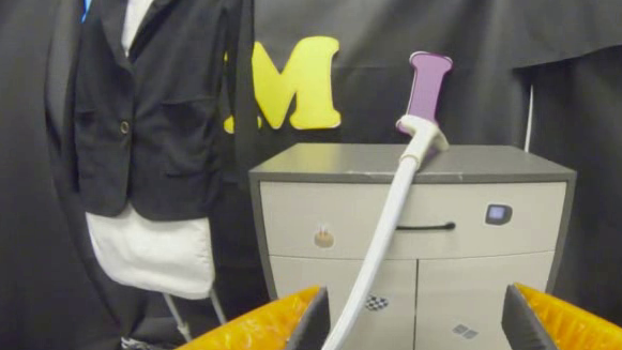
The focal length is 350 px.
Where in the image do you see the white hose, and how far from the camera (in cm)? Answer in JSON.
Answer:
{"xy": [379, 249], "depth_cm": 44.2}

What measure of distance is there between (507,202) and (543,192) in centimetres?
6.4

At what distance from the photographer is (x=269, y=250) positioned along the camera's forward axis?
570mm

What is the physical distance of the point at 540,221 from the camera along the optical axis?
0.464m

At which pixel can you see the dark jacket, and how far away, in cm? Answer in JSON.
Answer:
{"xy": [161, 88], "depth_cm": 58.6}

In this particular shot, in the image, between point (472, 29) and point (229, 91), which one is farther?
point (472, 29)

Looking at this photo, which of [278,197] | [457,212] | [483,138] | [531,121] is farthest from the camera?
[483,138]

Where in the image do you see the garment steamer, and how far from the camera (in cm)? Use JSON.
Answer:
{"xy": [426, 88], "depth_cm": 97.2}

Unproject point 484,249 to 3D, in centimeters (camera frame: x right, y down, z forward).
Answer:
(27.1, 14.5, 49.5)

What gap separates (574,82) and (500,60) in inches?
11.13

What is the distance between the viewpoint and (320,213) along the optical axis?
20.89 inches

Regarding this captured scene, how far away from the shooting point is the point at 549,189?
448mm

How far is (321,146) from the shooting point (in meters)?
0.783

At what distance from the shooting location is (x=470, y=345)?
559mm

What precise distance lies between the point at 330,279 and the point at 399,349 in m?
0.235

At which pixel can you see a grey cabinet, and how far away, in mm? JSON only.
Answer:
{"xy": [411, 280], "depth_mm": 536}

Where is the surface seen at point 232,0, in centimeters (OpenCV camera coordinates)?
(-18.2, -37.5, 58.3)

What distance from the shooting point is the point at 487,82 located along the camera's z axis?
0.905m

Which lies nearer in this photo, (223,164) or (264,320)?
(264,320)

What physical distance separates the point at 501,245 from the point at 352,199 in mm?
259

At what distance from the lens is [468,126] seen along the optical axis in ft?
3.184
